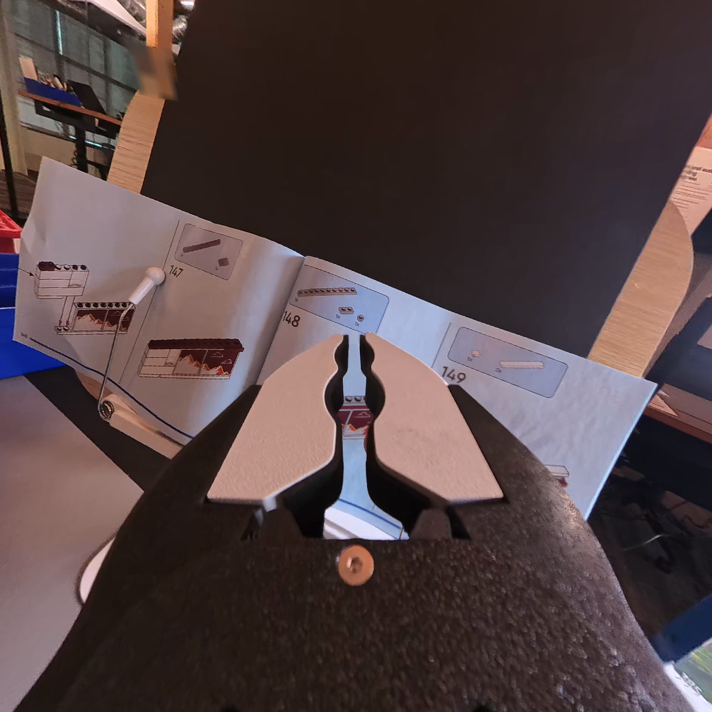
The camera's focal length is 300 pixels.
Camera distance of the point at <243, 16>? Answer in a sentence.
Seen from the camera, the point at <243, 16> lies at a depth of 175 millimeters.
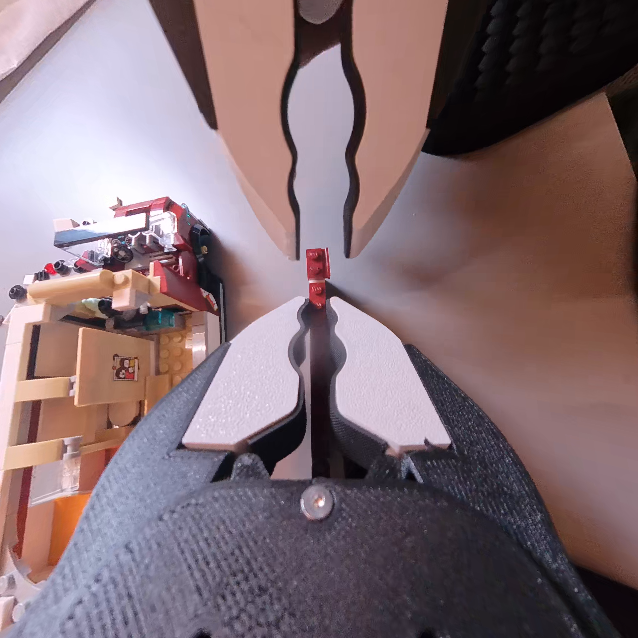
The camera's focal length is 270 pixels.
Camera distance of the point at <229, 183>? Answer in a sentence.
Seen from the camera, the point at <229, 183> lies at a depth of 200 millimeters.
